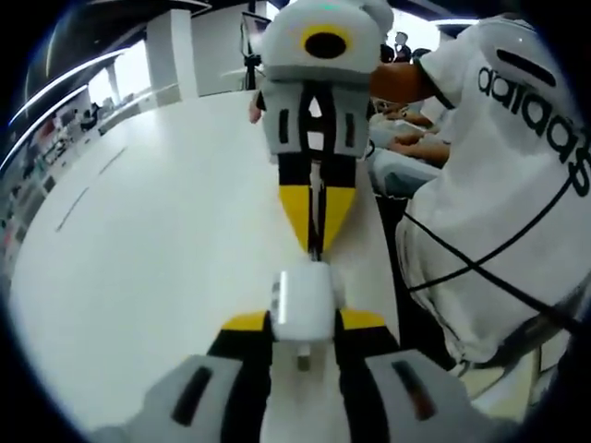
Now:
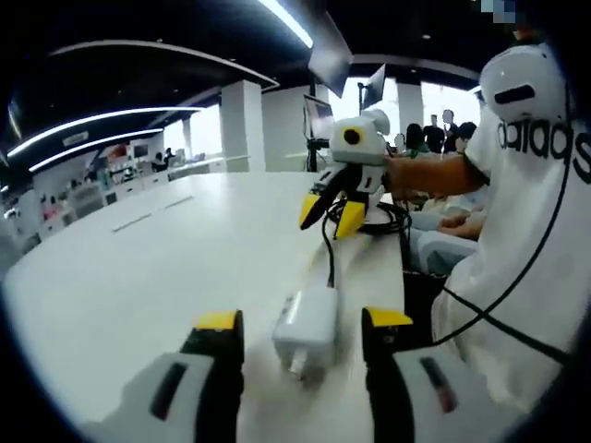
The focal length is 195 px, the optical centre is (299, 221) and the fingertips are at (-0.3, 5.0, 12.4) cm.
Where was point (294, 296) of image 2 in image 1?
[280, 280]
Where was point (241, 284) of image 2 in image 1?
[210, 245]
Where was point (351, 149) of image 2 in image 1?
[321, 63]
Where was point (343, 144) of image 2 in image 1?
[300, 57]
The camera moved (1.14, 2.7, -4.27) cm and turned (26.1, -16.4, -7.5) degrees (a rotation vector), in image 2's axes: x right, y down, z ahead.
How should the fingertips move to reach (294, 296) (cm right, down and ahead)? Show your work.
Same point in image 1: (280, 280)
Lens distortion: small
With the camera's turn undone = (280, 280) rotated by (-26.1, 16.4, 7.5) degrees = (323, 404)
Shift in y = 404 - 296 = 108 px
Pixels from centre = 404 - 221 = 183 px
Depth = (focal length * move down - pixels from centre * move ahead) / shift = (195 * 2.7 - 183 * (-4.27)) / 108 = (526.5 - (-781.41)) / 108 = 1307.91 / 108 = 12.1 cm
Right of the camera ≈ -0.3 cm
Down from the camera ≈ 4.9 cm
From the fingertips = (right, down, depth) - fingertips = (-0.3, 4.9, 12.1) - (-0.3, 5.0, 12.4) = (0.0, -0.1, -0.3) cm
Is that point where the fingertips would close? yes
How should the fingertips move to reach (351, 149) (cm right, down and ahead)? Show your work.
Same point in image 1: (321, 63)
Lens distortion: too large to triangulate
Estimated depth ≈ 24.2 cm
Right of the camera ≈ 6.9 cm
Down from the camera ≈ -9.5 cm
From the fingertips = (right, down, depth) - fingertips = (6.9, -9.5, 24.2) - (-0.3, 5.0, 12.4) = (7.2, -14.5, 11.8) cm
Is that point where the fingertips would close? no
